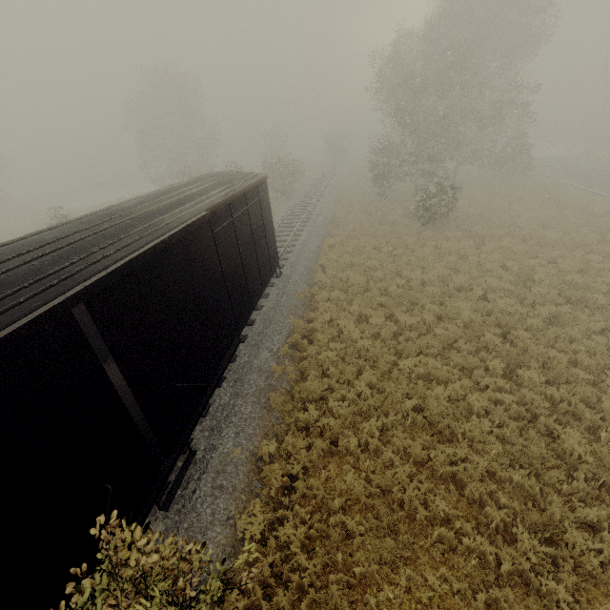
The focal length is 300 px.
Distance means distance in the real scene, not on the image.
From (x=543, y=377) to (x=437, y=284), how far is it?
5.76 metres

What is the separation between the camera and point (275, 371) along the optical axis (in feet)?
30.6

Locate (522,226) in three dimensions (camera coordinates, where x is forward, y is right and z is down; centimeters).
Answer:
(1870, 1336, -482)

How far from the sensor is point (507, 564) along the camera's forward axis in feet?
16.7

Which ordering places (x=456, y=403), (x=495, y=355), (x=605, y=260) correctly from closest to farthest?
(x=456, y=403), (x=495, y=355), (x=605, y=260)

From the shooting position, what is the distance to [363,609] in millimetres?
4949

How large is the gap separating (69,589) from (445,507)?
19.6 feet

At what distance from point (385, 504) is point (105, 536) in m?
5.20

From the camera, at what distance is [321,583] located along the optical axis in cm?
517

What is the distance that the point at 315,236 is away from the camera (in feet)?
66.1

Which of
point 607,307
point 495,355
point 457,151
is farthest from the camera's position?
point 457,151

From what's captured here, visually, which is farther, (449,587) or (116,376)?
(116,376)

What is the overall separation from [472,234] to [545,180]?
18834mm

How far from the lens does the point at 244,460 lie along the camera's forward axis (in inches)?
272

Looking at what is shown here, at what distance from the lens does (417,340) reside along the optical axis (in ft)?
33.5

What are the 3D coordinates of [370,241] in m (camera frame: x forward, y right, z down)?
(18.92, 4.05, -3.93)

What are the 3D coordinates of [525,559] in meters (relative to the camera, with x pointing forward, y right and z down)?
(5.07, 3.67, 4.23)

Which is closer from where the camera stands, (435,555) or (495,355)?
(435,555)

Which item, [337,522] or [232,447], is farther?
[232,447]

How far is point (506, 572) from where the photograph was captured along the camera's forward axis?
16.7 ft
